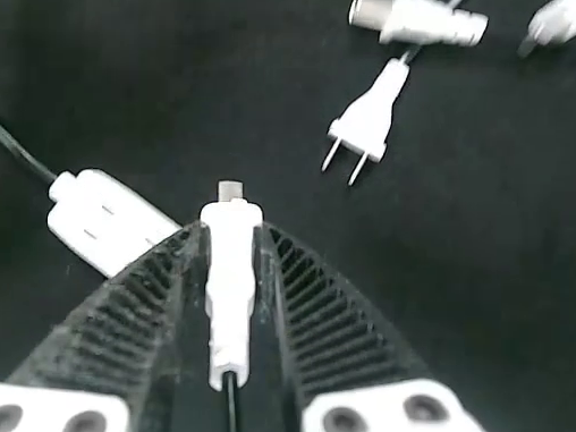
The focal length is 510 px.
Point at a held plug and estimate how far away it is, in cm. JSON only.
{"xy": [229, 299], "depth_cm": 11.9}
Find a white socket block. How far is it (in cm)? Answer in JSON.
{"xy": [104, 221], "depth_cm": 20.7}
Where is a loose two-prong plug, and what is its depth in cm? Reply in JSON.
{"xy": [362, 124], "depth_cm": 21.0}
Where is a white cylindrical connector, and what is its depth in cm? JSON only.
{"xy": [418, 16], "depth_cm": 20.5}
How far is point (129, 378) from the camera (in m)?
0.081
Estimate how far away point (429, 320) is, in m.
0.222
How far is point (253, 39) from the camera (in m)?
0.221
